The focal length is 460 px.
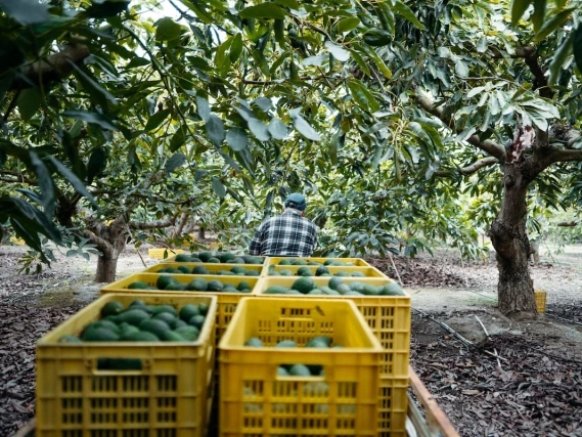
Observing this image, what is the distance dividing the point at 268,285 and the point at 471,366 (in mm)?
3046

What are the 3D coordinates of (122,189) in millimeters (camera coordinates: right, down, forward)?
(-1686, -286, 4603)

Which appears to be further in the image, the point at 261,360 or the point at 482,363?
the point at 482,363

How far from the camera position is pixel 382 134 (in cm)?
206

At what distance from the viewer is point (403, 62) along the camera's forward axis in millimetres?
2796

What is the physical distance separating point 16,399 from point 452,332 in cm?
411

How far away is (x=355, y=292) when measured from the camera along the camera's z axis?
1.70 meters

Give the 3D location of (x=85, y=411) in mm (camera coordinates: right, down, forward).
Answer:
(-473, 445, 1060)

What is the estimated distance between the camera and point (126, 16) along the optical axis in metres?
1.72

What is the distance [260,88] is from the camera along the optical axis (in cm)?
338

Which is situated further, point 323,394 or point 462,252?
point 462,252

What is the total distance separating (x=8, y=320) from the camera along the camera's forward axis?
17.1 ft

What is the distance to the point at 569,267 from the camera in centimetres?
1422

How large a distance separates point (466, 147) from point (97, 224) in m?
5.43

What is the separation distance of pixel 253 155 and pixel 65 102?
0.92 meters

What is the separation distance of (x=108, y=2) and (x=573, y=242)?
23676 millimetres

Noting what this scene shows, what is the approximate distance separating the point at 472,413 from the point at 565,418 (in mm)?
608

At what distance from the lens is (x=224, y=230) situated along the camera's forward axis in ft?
19.8

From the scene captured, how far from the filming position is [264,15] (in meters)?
1.46

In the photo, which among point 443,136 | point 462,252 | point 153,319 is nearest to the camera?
point 153,319

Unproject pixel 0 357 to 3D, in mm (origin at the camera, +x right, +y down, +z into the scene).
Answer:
(-2499, 1197, 3975)

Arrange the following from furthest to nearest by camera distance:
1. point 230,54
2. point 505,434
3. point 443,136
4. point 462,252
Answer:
point 462,252 → point 443,136 → point 505,434 → point 230,54

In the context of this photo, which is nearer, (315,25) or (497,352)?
(315,25)
